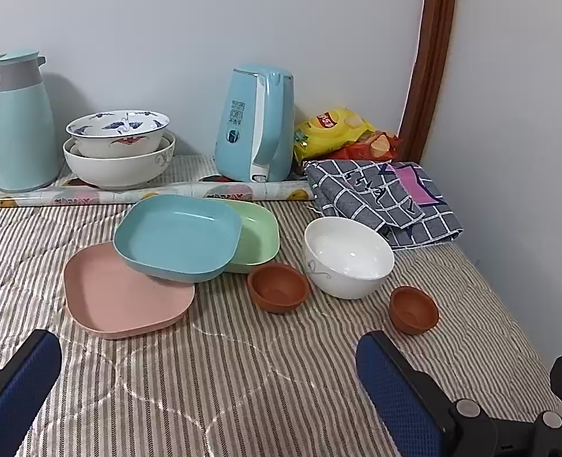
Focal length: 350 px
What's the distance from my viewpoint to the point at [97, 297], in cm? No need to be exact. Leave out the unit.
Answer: 36
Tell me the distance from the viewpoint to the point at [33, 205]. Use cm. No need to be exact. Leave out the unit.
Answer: 46
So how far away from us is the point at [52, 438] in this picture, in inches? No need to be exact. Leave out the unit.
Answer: 9
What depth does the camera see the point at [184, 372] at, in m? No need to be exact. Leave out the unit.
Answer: 0.31
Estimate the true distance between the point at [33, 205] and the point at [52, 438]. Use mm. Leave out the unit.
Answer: 386
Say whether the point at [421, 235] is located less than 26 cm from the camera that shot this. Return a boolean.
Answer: false
